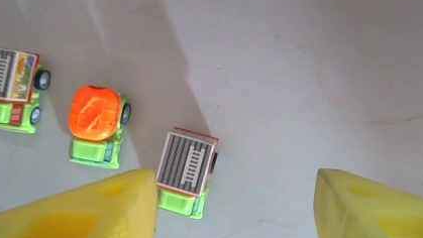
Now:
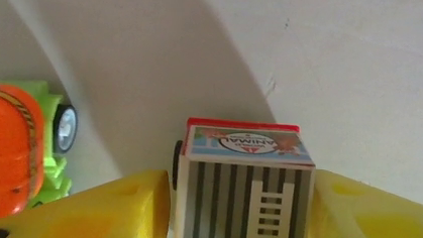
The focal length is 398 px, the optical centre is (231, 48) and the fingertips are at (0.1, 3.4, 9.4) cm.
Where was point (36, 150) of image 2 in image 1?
[118, 113]
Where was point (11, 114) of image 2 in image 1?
[114, 96]
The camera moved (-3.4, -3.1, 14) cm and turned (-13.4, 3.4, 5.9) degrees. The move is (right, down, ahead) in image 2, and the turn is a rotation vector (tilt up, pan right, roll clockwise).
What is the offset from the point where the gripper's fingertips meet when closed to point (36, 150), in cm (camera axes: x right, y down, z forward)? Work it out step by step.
Match in image 1: (118, 113)
Lens distortion: small
Without the rotation = (118, 113) rotated by (13.4, -3.4, -5.9) degrees = (96, 32)
Disparity in y = 32 - 150 = -118 px
Pixels from centre = 32 - 48 = -16 px
Depth = (focal length × move down - pixels from centre × move ahead) / disparity = (398 × (-3.1) - (-16) × 14) / (-118) = (-1233.8 - (-224)) / (-118) = -1009.8 / (-118) = 8.6 cm
Right of the camera = (x - centre x) × depth / focal length = (36 - 231) × 8.6 / 398 = -4.2 cm
Down from the camera = (y - centre y) × depth / focal length = (150 - 48) × 8.6 / 398 = 2.2 cm
Offset = (right, down, depth) - fingertips = (-4.2, 2.2, 8.6) - (0.1, 3.4, 9.4) = (-4.3, -1.2, -0.8) cm
Is that point where the fingertips would close? maybe
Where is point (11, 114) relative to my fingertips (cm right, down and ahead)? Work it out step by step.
Match in image 1: (114, 96)
Lens distortion: small
Without the rotation = (114, 96) rotated by (13.4, -3.4, -5.9) degrees = (89, 16)
Disparity in y = 16 - 114 = -98 px
Pixels from centre = 16 - 48 = -32 px
Depth = (focal length × move down - pixels from centre × move ahead) / disparity = (398 × (-3.1) - (-32) × 14) / (-98) = (-1233.8 - (-448)) / (-98) = -785.8 / (-98) = 8.0 cm
Right of the camera = (x - centre x) × depth / focal length = (11 - 231) × 8.0 / 398 = -4.4 cm
Down from the camera = (y - centre y) × depth / focal length = (114 - 48) × 8.0 / 398 = 1.3 cm
Offset = (right, down, depth) - fingertips = (-4.4, 1.3, 8.0) - (0.1, 3.4, 9.4) = (-4.5, -2.1, -1.4) cm
Is that point where the fingertips would close? no
